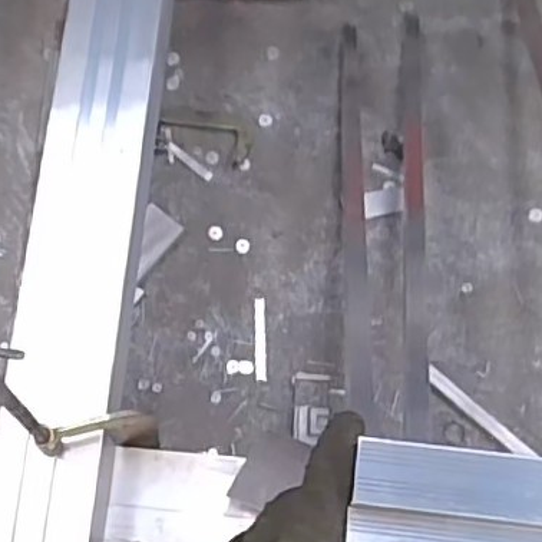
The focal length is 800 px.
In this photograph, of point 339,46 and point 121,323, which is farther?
point 339,46

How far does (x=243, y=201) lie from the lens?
1.54 meters

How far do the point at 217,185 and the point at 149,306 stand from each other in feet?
0.88

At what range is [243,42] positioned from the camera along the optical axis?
1675 mm

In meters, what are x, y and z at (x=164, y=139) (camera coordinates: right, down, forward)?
(-0.209, -0.249, 1.596)

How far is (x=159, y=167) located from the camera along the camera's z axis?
1.57 meters

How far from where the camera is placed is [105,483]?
789mm

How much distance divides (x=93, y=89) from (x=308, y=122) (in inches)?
30.86

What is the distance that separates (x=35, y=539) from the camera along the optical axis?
70.0 cm

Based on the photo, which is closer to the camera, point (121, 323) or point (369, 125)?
point (121, 323)

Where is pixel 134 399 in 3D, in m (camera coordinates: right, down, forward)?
(-0.243, 0.227, 1.393)

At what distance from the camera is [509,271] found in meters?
1.51

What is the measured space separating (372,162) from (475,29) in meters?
0.36

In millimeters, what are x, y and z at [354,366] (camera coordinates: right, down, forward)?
(94, 108, 900)

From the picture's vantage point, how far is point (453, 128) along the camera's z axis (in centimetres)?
159.0

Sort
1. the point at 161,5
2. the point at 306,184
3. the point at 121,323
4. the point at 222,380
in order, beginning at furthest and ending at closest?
the point at 306,184 > the point at 222,380 > the point at 161,5 > the point at 121,323

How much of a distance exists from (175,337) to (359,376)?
61.6 cm

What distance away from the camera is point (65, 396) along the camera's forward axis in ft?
2.45

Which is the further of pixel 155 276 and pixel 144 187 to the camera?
pixel 155 276

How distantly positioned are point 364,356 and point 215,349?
56.4 cm

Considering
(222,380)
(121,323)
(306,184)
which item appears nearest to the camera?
(121,323)

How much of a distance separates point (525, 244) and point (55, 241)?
99.5 cm

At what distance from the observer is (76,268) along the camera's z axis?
0.80 m
